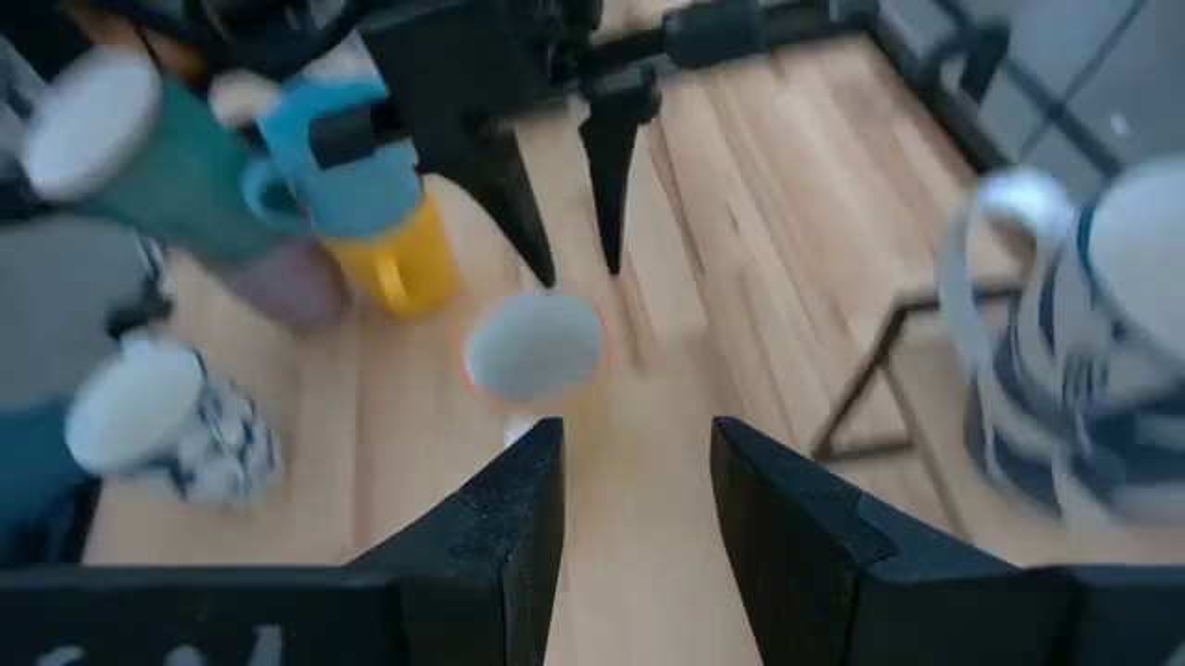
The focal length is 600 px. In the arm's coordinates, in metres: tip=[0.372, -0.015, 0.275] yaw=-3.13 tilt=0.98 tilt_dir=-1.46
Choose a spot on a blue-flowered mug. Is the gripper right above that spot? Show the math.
Blue-flowered mug: pixel (1076, 409)
Spot straight below the gripper: (673, 656)
Offset right in the picture ≈ 0.119 m
Offset up in the picture ≈ 0.032 m
Picture right, in the arm's axes = (cos(yaw), sin(yaw)) = (cos(-3.13), sin(-3.13)) = (-1.000, -0.012)
Picture up, in the arm's axes = (-sin(yaw), cos(yaw)) = (0.012, -1.000)
Move = offset right × picture right + offset up × picture up = 0.119 × (-1.000, -0.012) + 0.032 × (0.012, -1.000) = (-0.119, -0.033) m
Target = tip + move = (0.372, -0.015) + (-0.119, -0.033) = (0.253, -0.048) m
Length of the move = √((-0.119)² + (-0.033)²) = 0.123 m
Lined up (within 0.02 m)? 0.123 ≥ 0.02, so no
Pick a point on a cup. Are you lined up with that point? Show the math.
Cup: pixel (373, 215)
Spot straight below the gripper: (673, 656)
Offset right in the picture ≈ -0.178 m
Offset up in the picture ≈ 0.249 m
Picture right, in the arm's axes = (cos(yaw), sin(yaw)) = (cos(-3.13), sin(-3.13)) = (-1.000, -0.012)
Picture up, in the arm's axes = (-sin(yaw), cos(yaw)) = (0.012, -1.000)
Move = offset right × picture right + offset up × picture up = -0.178 × (-1.000, -0.012) + 0.249 × (0.012, -1.000) = (0.181, -0.247) m
Target = tip + move = (0.372, -0.015) + (0.181, -0.247) = (0.553, -0.262) m
Length of the move = √(0.181² + (-0.247)²) = 0.306 m
Lined up (within 0.02 m)? 0.306 ≥ 0.02, so no
